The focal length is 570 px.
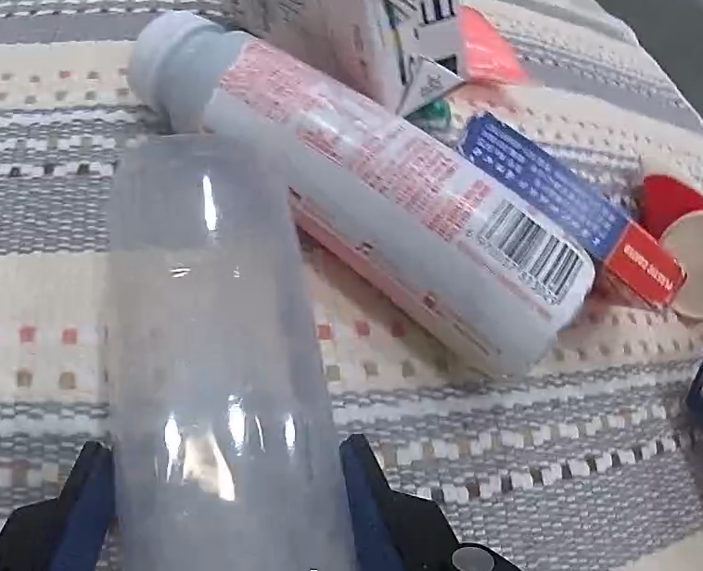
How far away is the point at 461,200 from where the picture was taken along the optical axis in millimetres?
161

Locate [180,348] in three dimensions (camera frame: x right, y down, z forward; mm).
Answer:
(-35, 13, 113)

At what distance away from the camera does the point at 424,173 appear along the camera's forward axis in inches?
6.43

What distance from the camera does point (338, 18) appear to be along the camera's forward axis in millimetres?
181

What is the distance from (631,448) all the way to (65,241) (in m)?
0.21

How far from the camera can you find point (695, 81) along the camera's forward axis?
853mm

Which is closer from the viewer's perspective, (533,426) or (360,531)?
(360,531)

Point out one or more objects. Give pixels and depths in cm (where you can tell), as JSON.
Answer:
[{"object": "red label", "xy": [377, 183], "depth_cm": 16.3}, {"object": "clear plastic bottle", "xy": [210, 303]}, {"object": "paper cup", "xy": [701, 257], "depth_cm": 22.8}]

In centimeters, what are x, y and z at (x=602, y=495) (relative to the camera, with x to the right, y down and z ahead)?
(9.0, 7.0, 17.6)

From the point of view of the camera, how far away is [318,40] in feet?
0.64

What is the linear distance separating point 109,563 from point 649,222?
0.880ft

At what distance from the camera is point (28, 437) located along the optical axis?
0.426 ft

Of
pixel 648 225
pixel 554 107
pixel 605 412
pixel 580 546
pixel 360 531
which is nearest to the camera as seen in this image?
pixel 360 531

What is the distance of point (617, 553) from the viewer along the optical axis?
0.542ft

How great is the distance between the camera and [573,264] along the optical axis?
15.7cm

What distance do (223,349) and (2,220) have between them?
0.353 ft

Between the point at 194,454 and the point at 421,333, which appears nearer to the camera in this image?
the point at 194,454

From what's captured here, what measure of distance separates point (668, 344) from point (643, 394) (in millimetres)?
37
